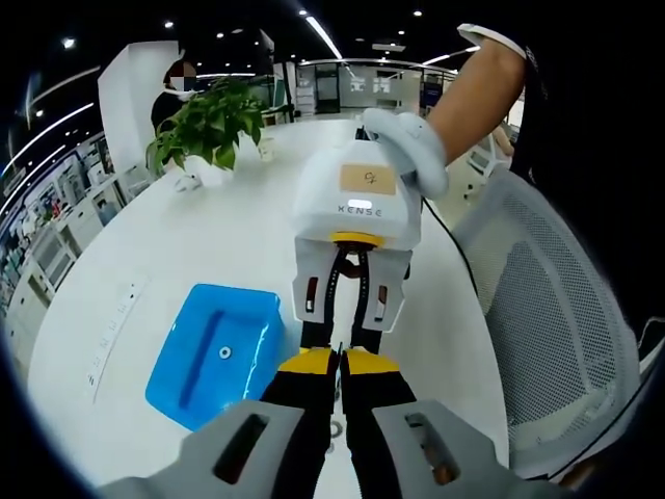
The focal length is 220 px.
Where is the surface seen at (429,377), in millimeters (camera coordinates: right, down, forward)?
(99, 137, 194)

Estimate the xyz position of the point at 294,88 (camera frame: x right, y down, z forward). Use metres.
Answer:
(-1.176, -4.424, 4.736)

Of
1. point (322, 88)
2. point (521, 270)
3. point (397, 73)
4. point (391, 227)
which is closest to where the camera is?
point (391, 227)

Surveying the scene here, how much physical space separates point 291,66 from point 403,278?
21.522 ft

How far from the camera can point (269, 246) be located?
36.8 centimetres

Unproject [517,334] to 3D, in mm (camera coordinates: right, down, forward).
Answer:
(243, 112, 206)

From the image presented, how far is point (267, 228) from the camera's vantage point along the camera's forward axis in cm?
41.1

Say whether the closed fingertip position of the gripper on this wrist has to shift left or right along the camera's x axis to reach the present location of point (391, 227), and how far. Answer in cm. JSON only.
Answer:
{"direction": "right", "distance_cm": 2.0}

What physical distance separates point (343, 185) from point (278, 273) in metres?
0.251

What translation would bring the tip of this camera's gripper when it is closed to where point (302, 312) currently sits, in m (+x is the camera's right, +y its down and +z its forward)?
(-0.029, -0.013, 0.043)

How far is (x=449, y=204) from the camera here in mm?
1972

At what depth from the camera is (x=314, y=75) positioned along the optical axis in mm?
4681

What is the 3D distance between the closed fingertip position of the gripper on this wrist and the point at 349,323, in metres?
0.143

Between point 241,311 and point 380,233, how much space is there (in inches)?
8.84

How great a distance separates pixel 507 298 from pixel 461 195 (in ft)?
7.383

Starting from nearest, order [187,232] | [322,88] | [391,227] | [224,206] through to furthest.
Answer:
[391,227] → [187,232] → [224,206] → [322,88]

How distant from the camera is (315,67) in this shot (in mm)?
4498

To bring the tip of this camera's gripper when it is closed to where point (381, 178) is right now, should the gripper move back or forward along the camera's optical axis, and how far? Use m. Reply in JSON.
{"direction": "back", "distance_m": 0.022}

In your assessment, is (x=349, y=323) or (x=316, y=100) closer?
(x=349, y=323)

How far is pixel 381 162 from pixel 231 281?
296 millimetres

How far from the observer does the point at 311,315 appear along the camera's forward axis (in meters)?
0.158

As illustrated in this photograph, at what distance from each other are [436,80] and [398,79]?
1065mm

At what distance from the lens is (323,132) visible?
1.088 meters

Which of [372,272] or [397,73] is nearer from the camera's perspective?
[372,272]

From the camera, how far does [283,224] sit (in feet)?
1.373

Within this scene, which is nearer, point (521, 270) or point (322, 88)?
point (521, 270)

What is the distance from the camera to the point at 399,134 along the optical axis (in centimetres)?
9.4
